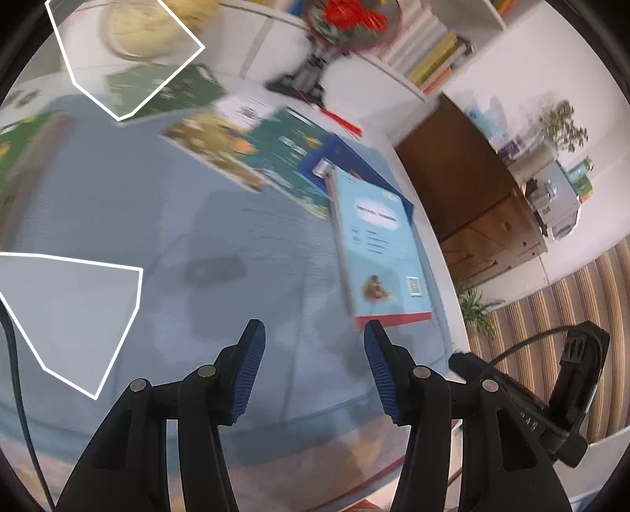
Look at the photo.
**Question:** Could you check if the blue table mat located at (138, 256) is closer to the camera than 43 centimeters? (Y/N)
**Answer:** Y

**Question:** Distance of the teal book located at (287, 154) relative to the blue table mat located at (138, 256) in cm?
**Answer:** Looks like 24.3 centimeters.

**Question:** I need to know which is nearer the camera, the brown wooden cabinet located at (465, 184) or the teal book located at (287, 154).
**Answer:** The teal book is in front.

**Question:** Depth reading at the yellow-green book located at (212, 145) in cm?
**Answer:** 26.7 centimeters from the camera.

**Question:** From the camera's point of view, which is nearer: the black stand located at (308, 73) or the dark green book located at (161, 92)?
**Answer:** The dark green book is closer.

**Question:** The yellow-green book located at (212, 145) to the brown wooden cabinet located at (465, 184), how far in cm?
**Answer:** I get 53.0 centimeters.

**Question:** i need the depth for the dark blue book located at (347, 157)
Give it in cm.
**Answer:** I'd say 39.5 centimeters.

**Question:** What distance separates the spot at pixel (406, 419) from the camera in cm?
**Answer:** It's about 6.1 centimeters away.

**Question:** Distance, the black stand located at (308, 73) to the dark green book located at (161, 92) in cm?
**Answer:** ~32.2 centimeters

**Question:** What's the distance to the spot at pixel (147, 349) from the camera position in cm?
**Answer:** It's 14.9 centimeters away.

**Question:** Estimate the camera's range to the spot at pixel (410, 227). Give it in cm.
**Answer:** It's about 41.1 centimeters away.

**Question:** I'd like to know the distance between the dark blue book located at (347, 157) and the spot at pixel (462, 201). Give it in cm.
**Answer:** I get 30.6 centimeters.

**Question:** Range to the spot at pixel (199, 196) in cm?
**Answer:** The depth is 23.1 centimeters.

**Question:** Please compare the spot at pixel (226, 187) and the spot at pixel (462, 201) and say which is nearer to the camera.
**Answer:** The spot at pixel (226, 187), I think.

